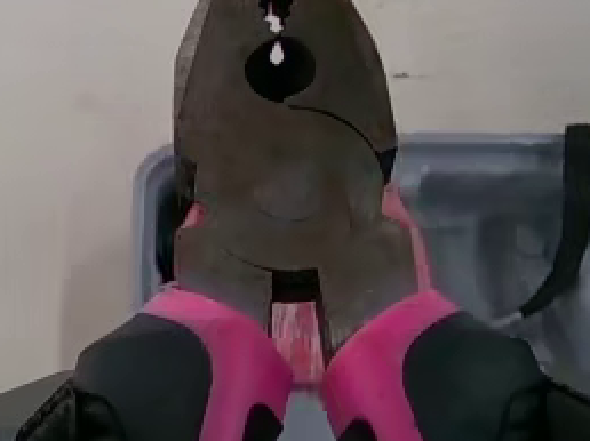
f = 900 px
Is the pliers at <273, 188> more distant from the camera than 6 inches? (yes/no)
no
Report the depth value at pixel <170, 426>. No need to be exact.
8 centimetres
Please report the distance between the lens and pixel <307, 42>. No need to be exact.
11 centimetres
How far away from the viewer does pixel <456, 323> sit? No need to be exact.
9 centimetres
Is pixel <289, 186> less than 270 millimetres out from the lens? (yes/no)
yes
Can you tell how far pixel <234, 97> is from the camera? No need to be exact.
11 centimetres
